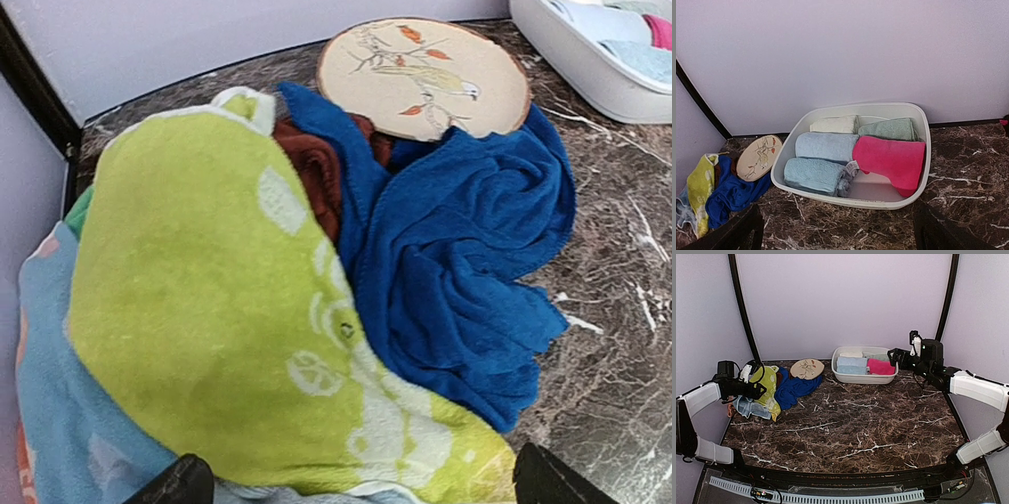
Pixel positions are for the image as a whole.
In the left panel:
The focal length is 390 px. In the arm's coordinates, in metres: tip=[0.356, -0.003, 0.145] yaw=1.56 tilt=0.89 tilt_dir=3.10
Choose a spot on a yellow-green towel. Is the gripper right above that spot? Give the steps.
Yellow-green towel: pixel (217, 325)
Going straight down, the gripper lands at: (357, 464)
Gap right in the picture ≈ -0.069 m
Gap up in the picture ≈ 0.066 m
Picture right, in the arm's axes = (cos(yaw), sin(yaw)) = (cos(1.56), sin(1.56)) = (0.011, 1.000)
Picture up, in the arm's axes = (-sin(yaw), cos(yaw)) = (-1.000, 0.011)
Move = gap right × picture right + gap up × picture up = -0.069 × (0.011, 1.000) + 0.066 × (-1.000, 0.011) = (-0.067, -0.068) m
Target = tip + move = (0.356, -0.003) + (-0.067, -0.068) = (0.289, -0.071) m
Distance to move = √((-0.067)² + (-0.068)²) = 0.095 m
Lined up (within 0.02 m)? 0.095 ≥ 0.02, so no
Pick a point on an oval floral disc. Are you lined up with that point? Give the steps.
Oval floral disc: pixel (422, 74)
Going straight down, the gripper lands at: (357, 464)
Gap right in the picture ≈ 0.067 m
Gap up in the picture ≈ 0.325 m
Picture right, in the arm's axes = (cos(yaw), sin(yaw)) = (cos(1.56), sin(1.56)) = (0.011, 1.000)
Picture up, in the arm's axes = (-sin(yaw), cos(yaw)) = (-1.000, 0.011)
Move = gap right × picture right + gap up × picture up = 0.067 × (0.011, 1.000) + 0.325 × (-1.000, 0.011) = (-0.324, 0.071) m
Target = tip + move = (0.356, -0.003) + (-0.324, 0.071) = (0.032, 0.068) m
Distance to move = √((-0.324)² + 0.071²) = 0.332 m
Lined up (within 0.02 m)? 0.332 ≥ 0.02, so no
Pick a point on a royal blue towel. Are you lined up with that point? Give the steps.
Royal blue towel: pixel (457, 257)
Going straight down, the gripper lands at: (357, 464)
Gap right in the picture ≈ 0.058 m
Gap up in the picture ≈ 0.112 m
Picture right, in the arm's axes = (cos(yaw), sin(yaw)) = (cos(1.56), sin(1.56)) = (0.011, 1.000)
Picture up, in the arm's axes = (-sin(yaw), cos(yaw)) = (-1.000, 0.011)
Move = gap right × picture right + gap up × picture up = 0.058 × (0.011, 1.000) + 0.112 × (-1.000, 0.011) = (-0.111, 0.059) m
Target = tip + move = (0.356, -0.003) + (-0.111, 0.059) = (0.245, 0.056) m
Distance to move = √((-0.111)² + 0.059²) = 0.126 m
Lined up (within 0.02 m)? 0.126 ≥ 0.02, so no
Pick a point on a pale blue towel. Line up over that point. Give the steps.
Pale blue towel: pixel (69, 450)
Going straight down, the gripper lands at: (357, 464)
Gap right in the picture ≈ -0.171 m
Gap up in the picture ≈ -0.010 m (as if seen from straight overhead; perspective puts the point's pixel above the landing spot)
Picture right, in the arm's axes = (cos(yaw), sin(yaw)) = (cos(1.56), sin(1.56)) = (0.011, 1.000)
Picture up, in the arm's axes = (-sin(yaw), cos(yaw)) = (-1.000, 0.011)
Move = gap right × picture right + gap up × picture up = -0.171 × (0.011, 1.000) + (-0.010) × (-1.000, 0.011) = (0.008, -0.171) m
Target = tip + move = (0.356, -0.003) + (0.008, -0.171) = (0.364, -0.174) m
Distance to move = √(0.008² + (-0.171)²) = 0.171 m
Lined up before the move (within 0.02 m)? 0.171 ≥ 0.02, so no
